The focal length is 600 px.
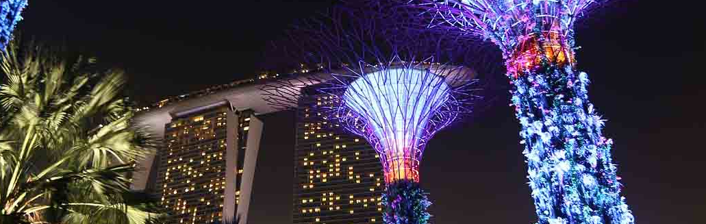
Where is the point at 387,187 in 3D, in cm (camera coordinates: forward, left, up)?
(1554, -90, -198)

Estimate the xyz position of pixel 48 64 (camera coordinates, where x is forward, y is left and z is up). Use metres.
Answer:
(7.52, 3.83, 0.60)

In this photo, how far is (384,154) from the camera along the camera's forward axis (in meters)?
15.9

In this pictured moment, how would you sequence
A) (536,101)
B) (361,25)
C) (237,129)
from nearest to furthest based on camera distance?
(536,101) < (361,25) < (237,129)

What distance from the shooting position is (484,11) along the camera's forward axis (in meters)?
9.79

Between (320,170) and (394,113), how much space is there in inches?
1830

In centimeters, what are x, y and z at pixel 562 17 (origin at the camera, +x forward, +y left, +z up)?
(889, -307, 137)

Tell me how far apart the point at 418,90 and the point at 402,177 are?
2365mm

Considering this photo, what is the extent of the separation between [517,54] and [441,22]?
9.02 feet

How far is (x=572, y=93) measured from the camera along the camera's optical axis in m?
7.93

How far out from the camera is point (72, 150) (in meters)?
7.27

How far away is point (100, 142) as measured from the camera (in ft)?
24.8

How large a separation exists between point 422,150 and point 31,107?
424 inches

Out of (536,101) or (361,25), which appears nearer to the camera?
(536,101)

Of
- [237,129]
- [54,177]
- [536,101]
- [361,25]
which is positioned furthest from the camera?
[237,129]

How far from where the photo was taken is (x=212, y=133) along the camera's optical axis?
60.7 metres

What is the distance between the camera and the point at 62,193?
21.1 feet

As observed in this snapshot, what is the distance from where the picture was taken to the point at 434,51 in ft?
51.2

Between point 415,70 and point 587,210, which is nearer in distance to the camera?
point 587,210

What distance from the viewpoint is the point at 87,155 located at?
24.6 feet

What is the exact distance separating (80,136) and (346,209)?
55045 millimetres

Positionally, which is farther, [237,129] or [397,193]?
[237,129]

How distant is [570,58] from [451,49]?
265 inches
